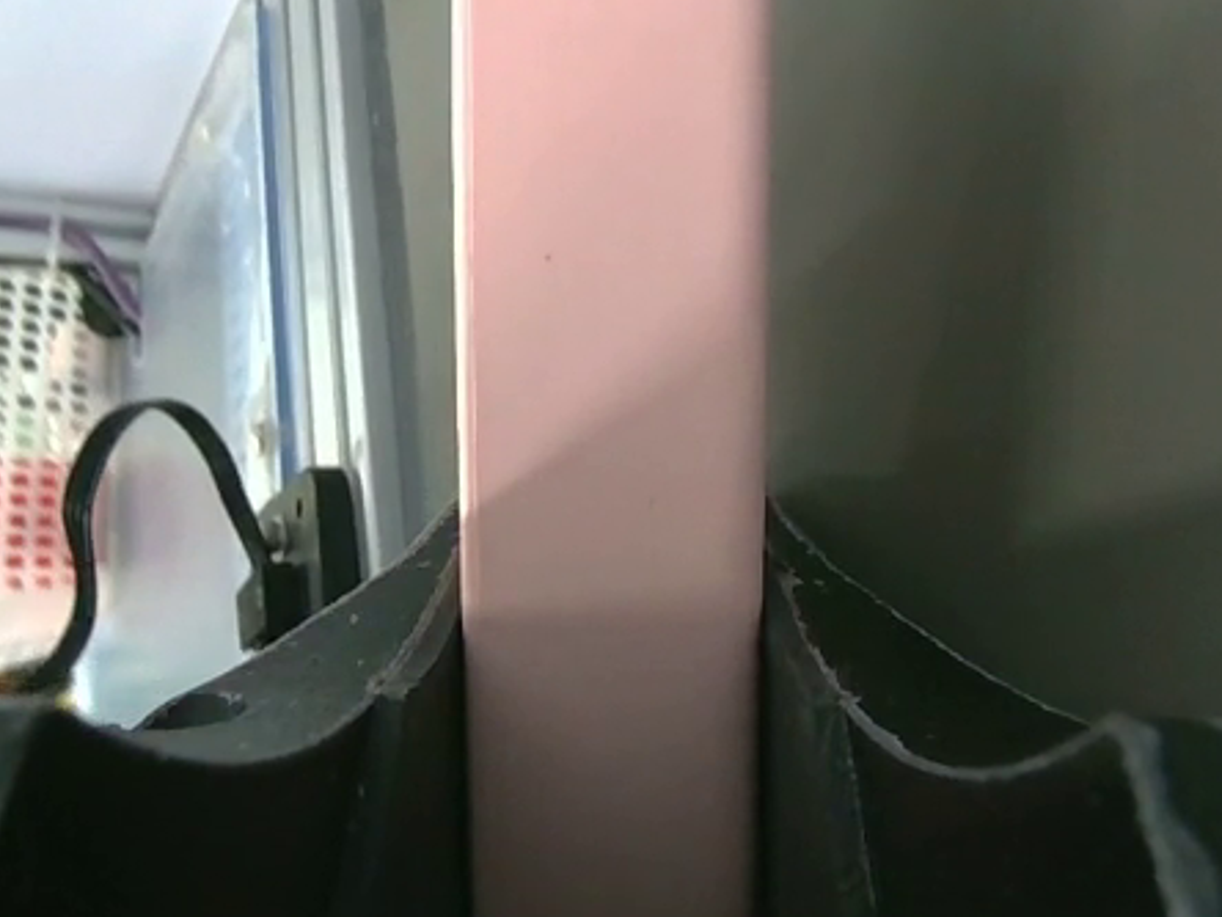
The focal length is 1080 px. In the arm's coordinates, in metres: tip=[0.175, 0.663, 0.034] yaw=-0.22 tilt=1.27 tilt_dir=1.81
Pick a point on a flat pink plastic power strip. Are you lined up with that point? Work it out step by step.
Flat pink plastic power strip: at (609, 229)
Going straight down, the gripper lands at: (701, 498)
Gap right in the image ≈ 0.056 m (measured in the arm's xy plane; from this camera angle, the point appears left of the landing spot)
Gap up in the image ≈ 0.020 m
Image right, in the arm's axes = (cos(yaw), sin(yaw)) = (cos(-0.22), sin(-0.22)) = (0.976, -0.218)
Image up, in the arm's axes = (-sin(yaw), cos(yaw)) = (0.218, 0.976)
Move = gap right * image right + gap up * image up = 0.056 * (0.976, -0.218) + 0.020 * (0.218, 0.976) = (0.059, 0.007) m
New position = tip + move = (0.175, 0.663) + (0.059, 0.007) = (0.234, 0.670) m
Length of the move = sqrt(0.059^2 + 0.007^2) = 0.059 m
Lined up (within 0.02 m)? 0.059 >= 0.02, so no
